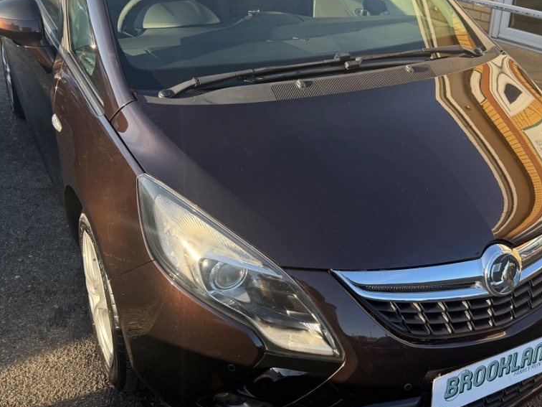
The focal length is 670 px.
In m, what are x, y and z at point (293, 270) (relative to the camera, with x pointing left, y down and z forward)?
(-0.06, 0.18, 1.80)

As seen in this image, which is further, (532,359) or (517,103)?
(517,103)

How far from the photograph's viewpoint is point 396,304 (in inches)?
71.6

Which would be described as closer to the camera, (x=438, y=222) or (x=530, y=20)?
(x=438, y=222)

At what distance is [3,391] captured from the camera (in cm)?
264

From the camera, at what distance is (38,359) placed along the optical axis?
2784 millimetres

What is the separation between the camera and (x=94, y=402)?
2.57m

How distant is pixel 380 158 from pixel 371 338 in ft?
1.93

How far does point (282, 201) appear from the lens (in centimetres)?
193

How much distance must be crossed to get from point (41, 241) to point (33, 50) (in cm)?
103

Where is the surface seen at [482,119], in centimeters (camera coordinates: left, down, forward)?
(-75, -30, 235)

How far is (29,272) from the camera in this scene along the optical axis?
3341mm

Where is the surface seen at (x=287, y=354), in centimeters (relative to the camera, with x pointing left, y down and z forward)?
(-5, 40, 181)

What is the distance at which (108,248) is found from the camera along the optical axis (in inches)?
85.1

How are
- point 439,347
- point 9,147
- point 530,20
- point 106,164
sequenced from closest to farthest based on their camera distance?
point 439,347 → point 106,164 → point 9,147 → point 530,20

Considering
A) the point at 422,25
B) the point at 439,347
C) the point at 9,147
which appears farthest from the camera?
the point at 9,147

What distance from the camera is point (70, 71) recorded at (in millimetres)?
2665

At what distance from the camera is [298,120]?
221cm

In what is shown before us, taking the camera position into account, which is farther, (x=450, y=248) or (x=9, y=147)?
(x=9, y=147)

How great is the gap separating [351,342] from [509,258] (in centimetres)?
51

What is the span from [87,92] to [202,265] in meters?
0.96

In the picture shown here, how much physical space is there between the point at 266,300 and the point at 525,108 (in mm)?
1336

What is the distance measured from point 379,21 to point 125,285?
162 centimetres
